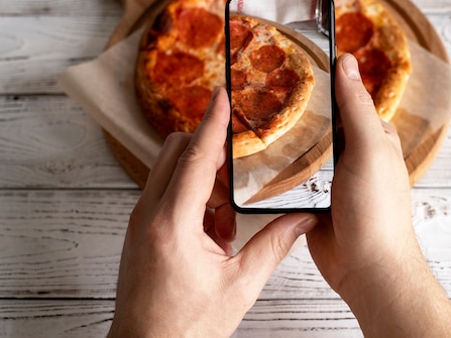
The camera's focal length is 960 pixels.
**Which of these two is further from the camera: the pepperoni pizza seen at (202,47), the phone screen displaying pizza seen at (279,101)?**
the pepperoni pizza

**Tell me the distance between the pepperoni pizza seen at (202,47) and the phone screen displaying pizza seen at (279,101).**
about 21.5 cm

